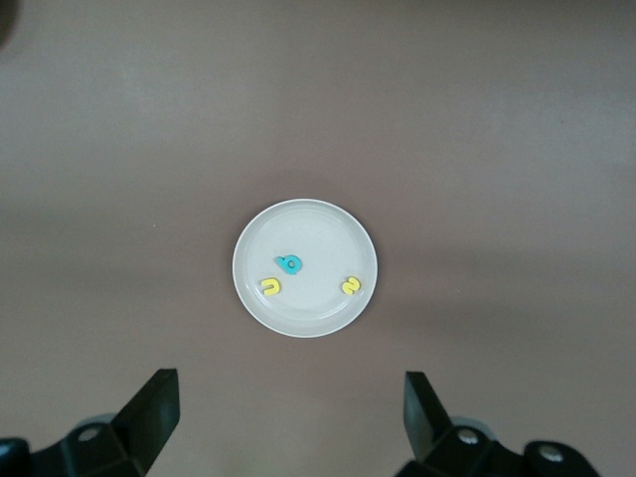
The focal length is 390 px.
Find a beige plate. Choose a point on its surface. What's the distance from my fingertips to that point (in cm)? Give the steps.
Where the fingertips would meet: at (295, 380), depth ≈ 16.4 cm
Beige plate: at (309, 313), depth ≈ 56.4 cm
Forward = object depth - fingertip depth = 56.4 - 16.4 = 40.0 cm
Right of the fingertips ≈ -0.5 cm
Down from the fingertips ≈ 4.8 cm
Straight-line distance = sqrt(forward^2 + right^2 + down^2) = sqrt(40.0^2 + (-0.5)^2 + 4.8^2) = 40.3 cm
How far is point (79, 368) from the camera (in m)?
0.59
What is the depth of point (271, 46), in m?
0.49
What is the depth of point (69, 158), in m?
0.53
